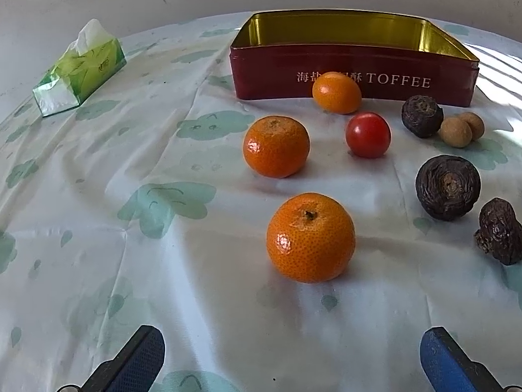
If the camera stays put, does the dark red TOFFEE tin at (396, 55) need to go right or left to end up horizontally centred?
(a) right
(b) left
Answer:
(b) left
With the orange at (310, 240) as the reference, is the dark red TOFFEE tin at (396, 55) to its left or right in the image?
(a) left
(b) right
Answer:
(b) right
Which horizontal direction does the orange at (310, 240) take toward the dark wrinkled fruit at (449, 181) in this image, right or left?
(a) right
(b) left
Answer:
(a) right
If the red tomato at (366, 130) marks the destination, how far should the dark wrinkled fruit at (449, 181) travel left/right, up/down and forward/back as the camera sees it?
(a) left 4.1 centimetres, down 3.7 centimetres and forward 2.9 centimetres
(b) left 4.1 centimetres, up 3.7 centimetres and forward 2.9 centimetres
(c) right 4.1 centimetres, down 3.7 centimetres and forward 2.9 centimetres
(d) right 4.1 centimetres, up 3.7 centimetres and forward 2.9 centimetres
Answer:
(b) left 4.1 centimetres, up 3.7 centimetres and forward 2.9 centimetres
